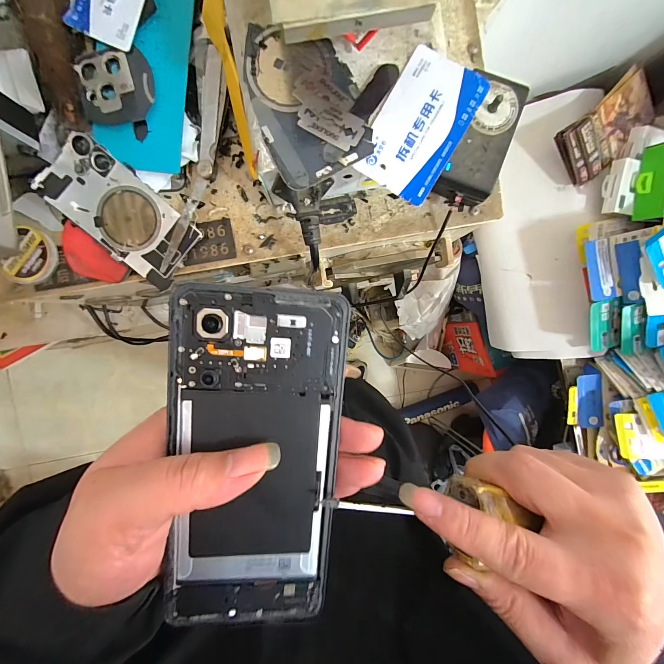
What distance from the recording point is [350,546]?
0.774ft

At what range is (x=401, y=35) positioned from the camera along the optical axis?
0.650ft

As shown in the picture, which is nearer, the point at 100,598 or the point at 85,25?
the point at 100,598

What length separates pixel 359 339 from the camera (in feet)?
4.216

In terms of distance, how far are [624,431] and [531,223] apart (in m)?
0.485

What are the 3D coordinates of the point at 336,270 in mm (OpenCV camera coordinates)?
(5, -68, 343)

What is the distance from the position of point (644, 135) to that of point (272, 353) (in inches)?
37.39

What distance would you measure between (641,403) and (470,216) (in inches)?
26.51

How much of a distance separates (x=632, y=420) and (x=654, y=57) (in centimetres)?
73.2

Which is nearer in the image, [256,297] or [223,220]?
[256,297]

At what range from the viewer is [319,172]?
0.198 m

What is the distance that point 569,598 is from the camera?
13.1 centimetres

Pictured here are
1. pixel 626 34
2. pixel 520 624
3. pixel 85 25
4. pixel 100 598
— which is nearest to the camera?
pixel 100 598

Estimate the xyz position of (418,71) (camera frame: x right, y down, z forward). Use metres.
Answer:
(0.055, -0.166, 0.197)

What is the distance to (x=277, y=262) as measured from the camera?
291mm

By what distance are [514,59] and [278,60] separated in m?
0.732

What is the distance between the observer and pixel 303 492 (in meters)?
0.145

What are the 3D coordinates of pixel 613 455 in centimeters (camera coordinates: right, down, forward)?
(64.0, 28.0, 70.3)

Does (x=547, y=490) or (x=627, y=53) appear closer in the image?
(x=547, y=490)

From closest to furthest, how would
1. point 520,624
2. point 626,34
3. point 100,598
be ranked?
point 100,598, point 520,624, point 626,34

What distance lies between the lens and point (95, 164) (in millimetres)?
261

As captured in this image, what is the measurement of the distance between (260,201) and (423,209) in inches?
5.81

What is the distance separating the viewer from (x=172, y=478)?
11.9cm
